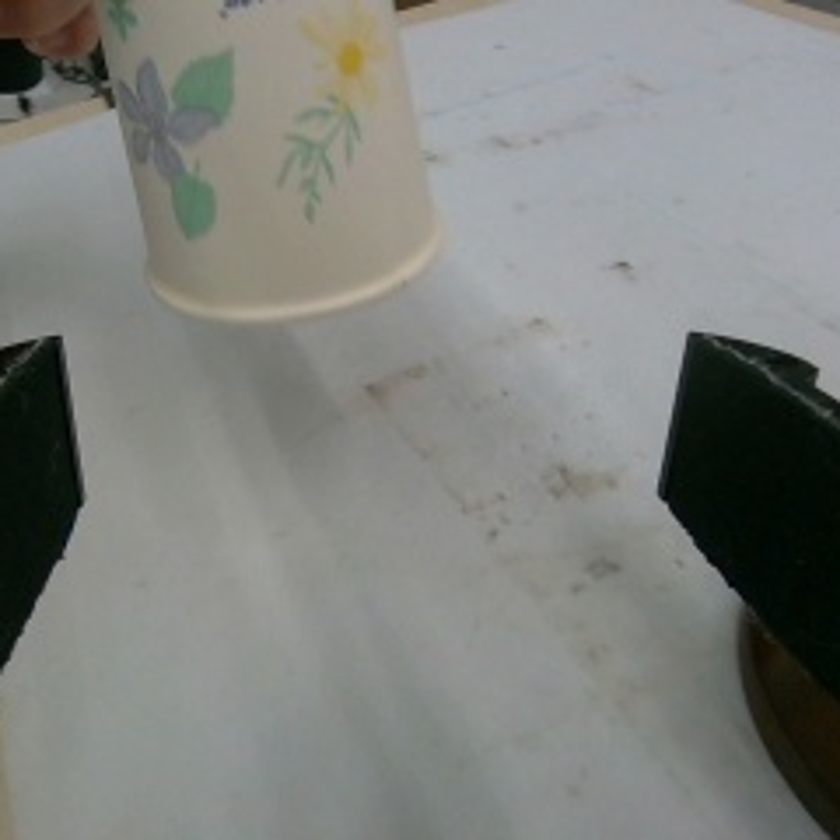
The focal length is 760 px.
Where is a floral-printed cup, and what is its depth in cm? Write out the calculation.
Location: (271, 159)
Endpoints: (131, 173), (416, 116)
Size in pixels = √((416 - 131)² + (173 - 116)²) = 291 px
Physical size ≈ 6.0 cm
Depth = focal length · physical size / size in pixels = 760 · 6.0 / 291 = 15.7 cm
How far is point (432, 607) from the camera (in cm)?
20.5
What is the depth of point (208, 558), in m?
0.226
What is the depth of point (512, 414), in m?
0.252
